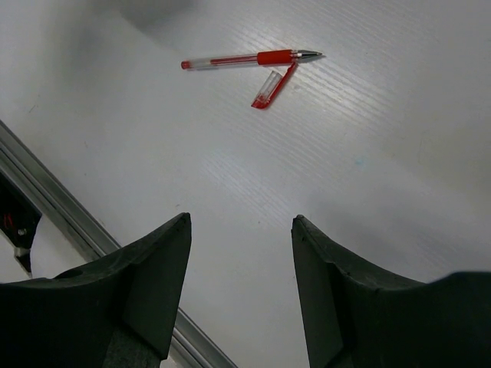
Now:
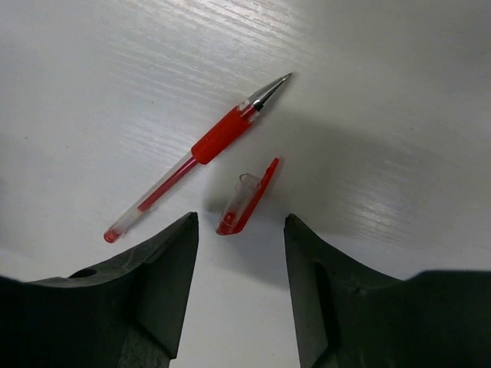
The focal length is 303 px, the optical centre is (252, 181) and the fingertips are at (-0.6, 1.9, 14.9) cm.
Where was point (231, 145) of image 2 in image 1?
[278, 65]
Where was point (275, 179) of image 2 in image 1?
[291, 76]
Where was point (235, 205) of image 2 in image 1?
[266, 92]
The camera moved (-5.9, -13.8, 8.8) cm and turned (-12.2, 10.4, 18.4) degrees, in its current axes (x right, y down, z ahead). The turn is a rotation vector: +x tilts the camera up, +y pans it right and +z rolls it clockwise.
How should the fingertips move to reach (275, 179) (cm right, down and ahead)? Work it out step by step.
Same point in image 1: (291, 76)
Lens distortion: small
Without the rotation = (291, 76) rotated by (12.2, -10.4, -18.4) degrees = (188, -2)
Shift in y = -2 - 179 = -181 px
Pixels from centre = -2 - 181 = -183 px
Depth = (focal length * move down - pixels from centre * move ahead) / shift = (303 * (-13.8) - (-183) * 8.8) / (-181) = (-4181.4 - (-1610.4)) / (-181) = -2571 / (-181) = 14.2 cm
Right of the camera = (x - centre x) * depth / focal length = (275 - 252) * 14.2 / 303 = 1.1 cm
Down from the camera = (y - centre y) * depth / focal length = (179 - 181) * 14.2 / 303 = -0.1 cm
From the fingertips = (right, down, depth) - fingertips = (1.1, -0.1, 14.2) - (-0.6, 1.9, 14.9) = (1.7, -2.0, -0.7) cm
Is that point where the fingertips would close? no
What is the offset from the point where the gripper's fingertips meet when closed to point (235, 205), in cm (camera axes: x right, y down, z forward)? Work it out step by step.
Same point in image 1: (266, 92)
Lens distortion: small
Without the rotation = (266, 92) rotated by (12.2, -10.4, -18.4) degrees = (167, 24)
Shift in y = 24 - 205 = -181 px
Pixels from centre = 24 - 181 = -157 px
Depth = (focal length * move down - pixels from centre * move ahead) / shift = (303 * (-13.8) - (-157) * 8.8) / (-181) = (-4181.4 - (-1381.6)) / (-181) = -2799.8 / (-181) = 15.5 cm
Right of the camera = (x - centre x) * depth / focal length = (235 - 252) * 15.5 / 303 = -0.9 cm
Down from the camera = (y - centre y) * depth / focal length = (205 - 181) * 15.5 / 303 = 1.2 cm
From the fingertips = (right, down, depth) - fingertips = (-0.9, 1.2, 15.5) - (-0.6, 1.9, 14.9) = (-0.3, -0.7, 0.6) cm
Is that point where the fingertips would close? maybe
